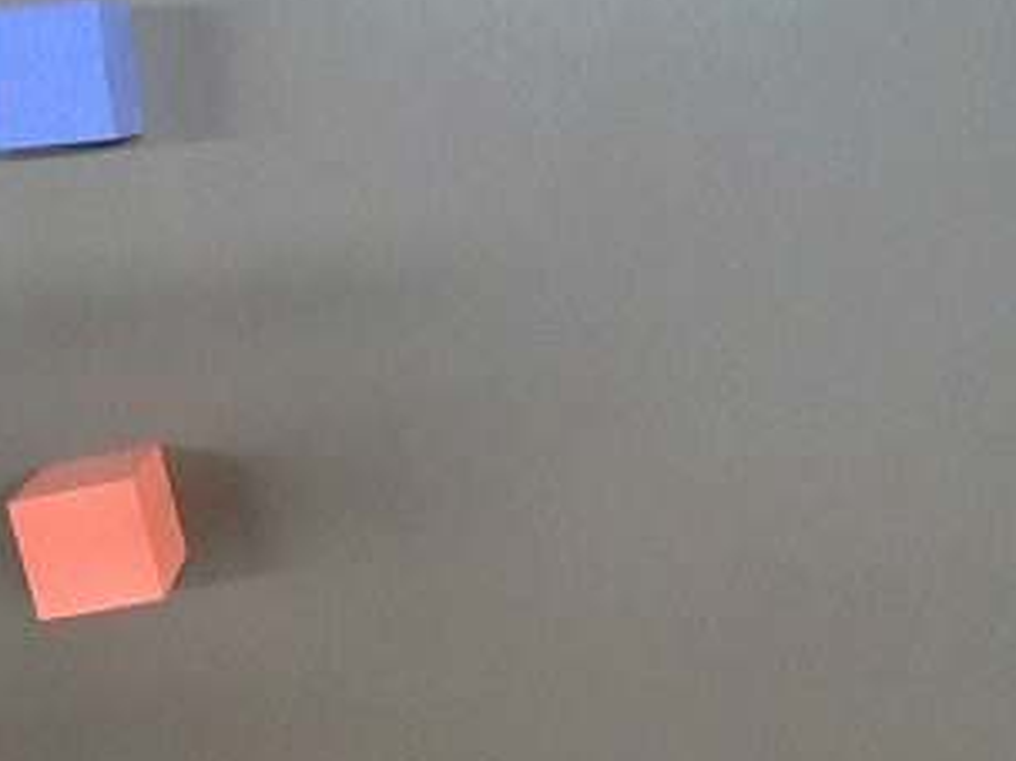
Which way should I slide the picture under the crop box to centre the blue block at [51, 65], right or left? right
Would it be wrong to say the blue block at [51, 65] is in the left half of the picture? no
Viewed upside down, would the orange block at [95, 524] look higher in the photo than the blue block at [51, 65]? yes
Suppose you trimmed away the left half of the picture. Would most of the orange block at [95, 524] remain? no
